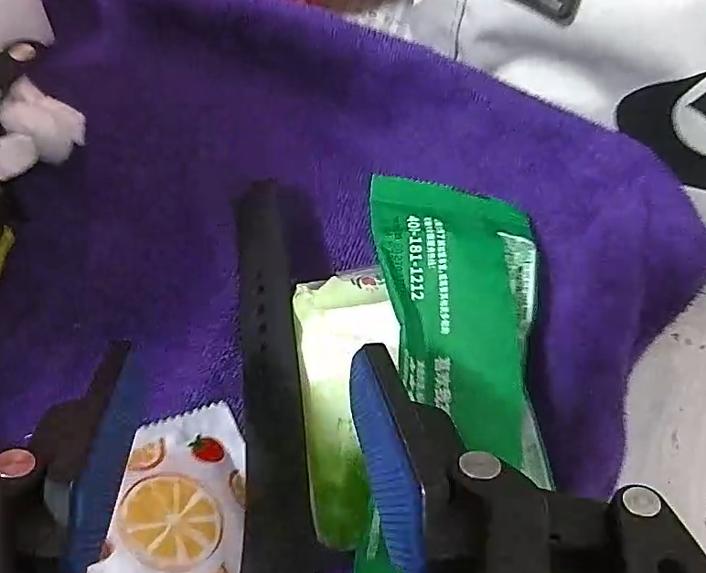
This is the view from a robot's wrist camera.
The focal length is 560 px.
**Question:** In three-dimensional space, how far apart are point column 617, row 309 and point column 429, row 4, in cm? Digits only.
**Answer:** 12.9

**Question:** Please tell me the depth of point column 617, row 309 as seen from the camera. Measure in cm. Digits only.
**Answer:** 16.0

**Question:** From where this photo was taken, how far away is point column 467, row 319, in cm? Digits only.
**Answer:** 15.0

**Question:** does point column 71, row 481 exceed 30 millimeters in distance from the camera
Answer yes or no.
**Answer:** Yes

